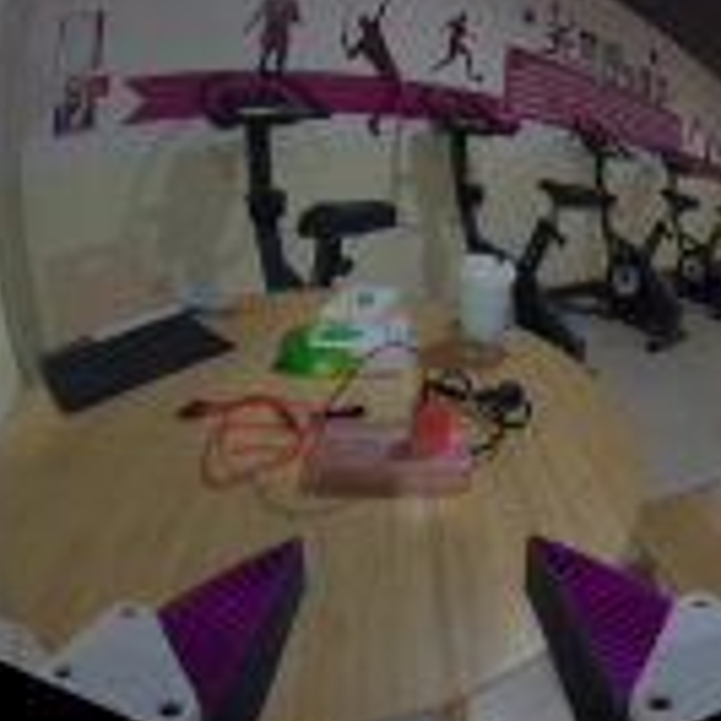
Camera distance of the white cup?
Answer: That's 680 millimeters.
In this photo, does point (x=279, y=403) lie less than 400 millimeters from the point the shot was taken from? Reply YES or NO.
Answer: NO
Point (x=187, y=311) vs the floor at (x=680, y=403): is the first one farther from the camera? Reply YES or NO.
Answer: NO
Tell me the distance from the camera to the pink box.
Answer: Around 467 millimeters.
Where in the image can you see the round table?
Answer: (x=138, y=523)
